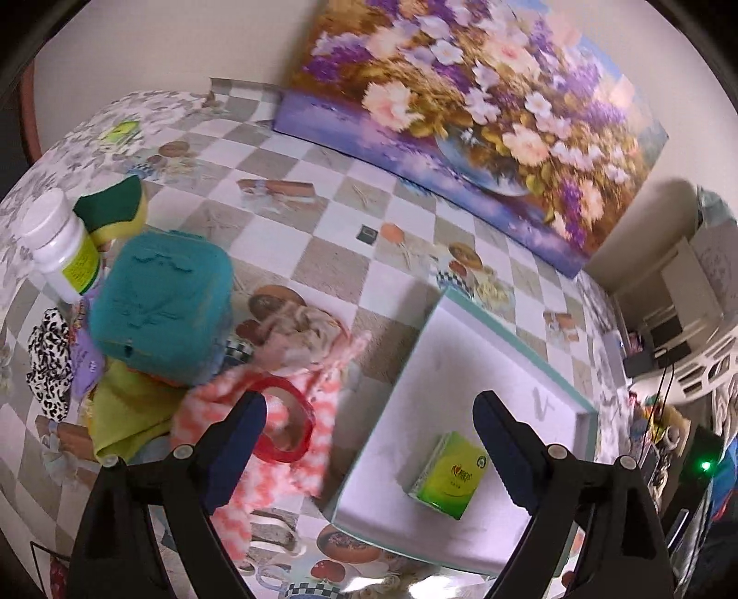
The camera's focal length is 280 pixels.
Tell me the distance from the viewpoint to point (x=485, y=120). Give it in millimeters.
Roughly 300 millimeters.
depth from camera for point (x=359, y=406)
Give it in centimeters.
Roughly 21.6 centimeters.
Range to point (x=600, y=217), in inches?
Roughly 13.7 inches.
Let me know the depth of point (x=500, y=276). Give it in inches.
Roughly 13.9 inches.
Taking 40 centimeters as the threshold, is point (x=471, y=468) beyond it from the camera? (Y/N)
N.
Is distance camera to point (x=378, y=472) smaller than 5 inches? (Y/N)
N.
